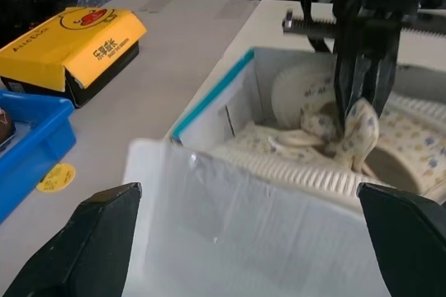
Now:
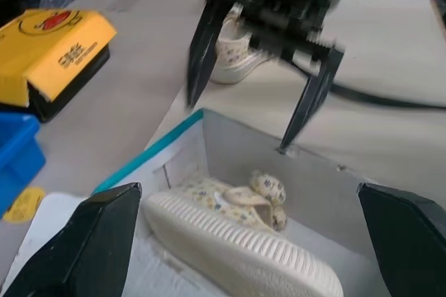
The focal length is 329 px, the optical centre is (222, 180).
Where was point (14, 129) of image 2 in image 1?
[51, 109]
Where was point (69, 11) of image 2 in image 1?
[106, 10]
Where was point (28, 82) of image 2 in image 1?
[66, 70]
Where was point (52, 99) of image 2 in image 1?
[86, 86]
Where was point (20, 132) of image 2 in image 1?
[56, 113]
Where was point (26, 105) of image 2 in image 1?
[63, 90]
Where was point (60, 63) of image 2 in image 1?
[95, 55]
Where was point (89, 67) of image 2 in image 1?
[120, 60]
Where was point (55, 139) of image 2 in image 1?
[85, 122]
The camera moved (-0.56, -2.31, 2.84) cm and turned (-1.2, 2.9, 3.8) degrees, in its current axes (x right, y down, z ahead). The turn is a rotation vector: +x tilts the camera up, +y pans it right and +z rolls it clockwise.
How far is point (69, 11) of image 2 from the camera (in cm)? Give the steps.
Same point in image 1: (106, 10)
Lens distortion: too large to triangulate
Estimated depth ~ 49.8 cm
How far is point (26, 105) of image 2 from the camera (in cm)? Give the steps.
Same point in image 1: (63, 90)
Lens distortion: small
Corrected for the turn = (63, 90) rotated by (1.2, -2.9, -3.8) degrees = (35, 92)
Shift in y = 92 - 105 = -13 px
Pixels from centre = 92 - 180 = -88 px
Depth = (focal length * move down - pixels from centre * move ahead) / shift = (329 * (-2.31) - (-88) * 2.84) / (-13) = (-759.99 - (-249.92)) / (-13) = -510.07 / (-13) = 39.2 cm
